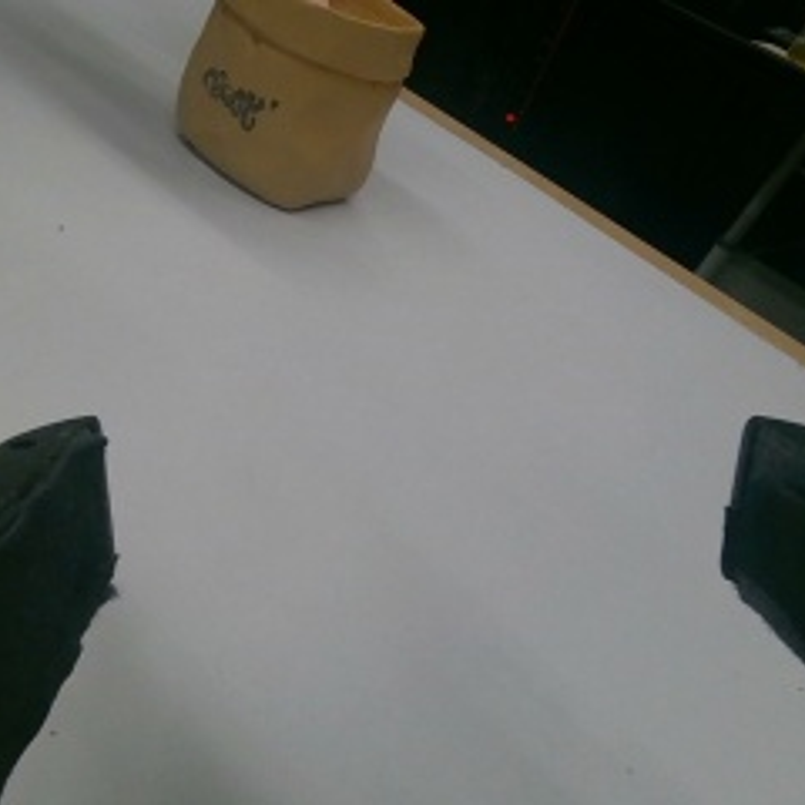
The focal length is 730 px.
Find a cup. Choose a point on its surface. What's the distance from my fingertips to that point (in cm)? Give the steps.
Where the fingertips would meet: pixel (414, 445), depth ≈ 11.2 cm
Cup: pixel (296, 102), depth ≈ 26.7 cm
Forward = object depth − fingertip depth = 26.7 − 11.2 = 15.5 cm
Right of the fingertips ≈ -3.1 cm
Down from the fingertips ≈ -11.7 cm
Distance = √(forward² + right² + down²) = √(15.5² + (-3.1)² + (-11.7)²) = 19.7 cm
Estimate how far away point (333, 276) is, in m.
0.27
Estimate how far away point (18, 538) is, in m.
0.07
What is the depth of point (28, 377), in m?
0.18
